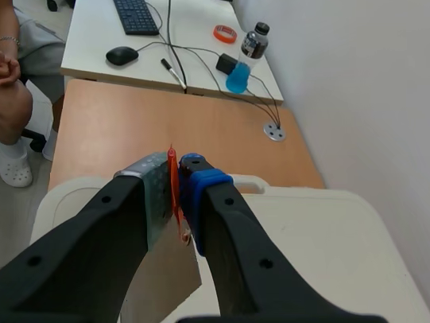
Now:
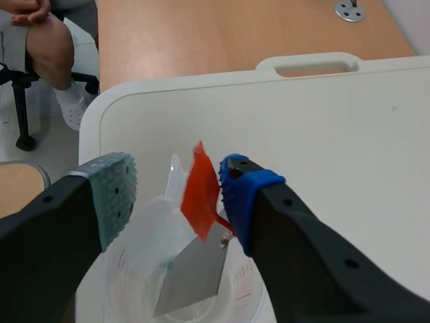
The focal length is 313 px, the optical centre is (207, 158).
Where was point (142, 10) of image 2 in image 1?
[105, 99]
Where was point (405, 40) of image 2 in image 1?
[313, 162]
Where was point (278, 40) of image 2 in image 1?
[215, 146]
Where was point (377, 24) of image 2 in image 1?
[294, 146]
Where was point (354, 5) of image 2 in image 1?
[278, 128]
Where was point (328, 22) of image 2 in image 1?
[257, 138]
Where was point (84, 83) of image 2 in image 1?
[30, 140]
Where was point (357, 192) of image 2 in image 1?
hidden
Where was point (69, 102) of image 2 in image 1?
[10, 156]
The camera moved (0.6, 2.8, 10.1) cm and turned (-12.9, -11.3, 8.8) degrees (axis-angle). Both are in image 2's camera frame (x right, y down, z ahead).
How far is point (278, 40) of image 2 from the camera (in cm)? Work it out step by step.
Same point in image 1: (215, 146)
Lens distortion: small
Without the rotation = (215, 146) rotated by (12.9, 11.3, -8.8) degrees = (272, 66)
Parallax in y = 66 - 40 = 26 px
Pixels from centre = 66 - 158 = -92 px
Depth = (focal length × move down - pixels from centre × move ahead) / parallax = (313 × 2.8 - (-92) × 10.1) / 26 = (876.4 - (-929.2)) / 26 = 1805.6 / 26 = 69.4 cm
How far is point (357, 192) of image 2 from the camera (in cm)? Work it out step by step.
Same point in image 1: hidden, so can't triangulate
Depth ≈ 29.5 cm
